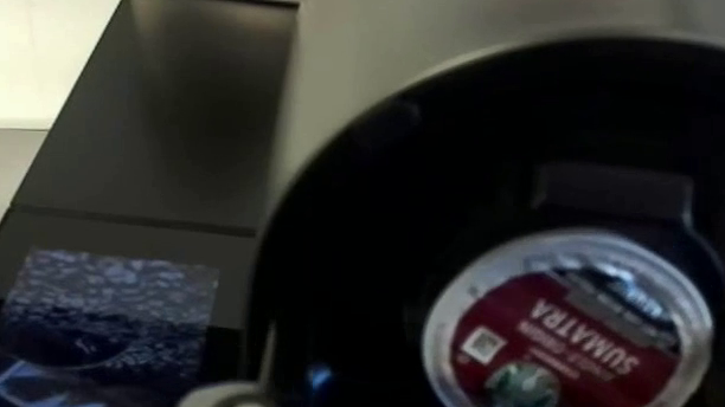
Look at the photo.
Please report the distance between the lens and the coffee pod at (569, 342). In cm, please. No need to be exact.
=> 15 cm
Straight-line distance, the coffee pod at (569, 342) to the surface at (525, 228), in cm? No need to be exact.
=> 2 cm
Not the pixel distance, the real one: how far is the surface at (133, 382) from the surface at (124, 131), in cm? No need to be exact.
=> 11 cm
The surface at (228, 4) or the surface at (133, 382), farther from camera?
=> The surface at (228, 4)
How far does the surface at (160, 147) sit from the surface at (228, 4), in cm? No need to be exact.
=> 12 cm
